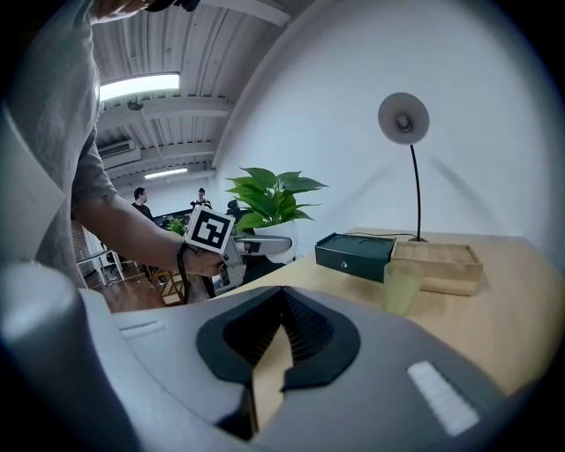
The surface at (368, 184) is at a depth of 67.8 cm.
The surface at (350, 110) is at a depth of 60.4 cm.
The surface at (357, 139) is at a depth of 64.1 cm.
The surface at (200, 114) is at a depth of 155.7 cm.
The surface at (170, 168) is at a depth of 338.1 cm.
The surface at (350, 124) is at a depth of 63.8 cm.
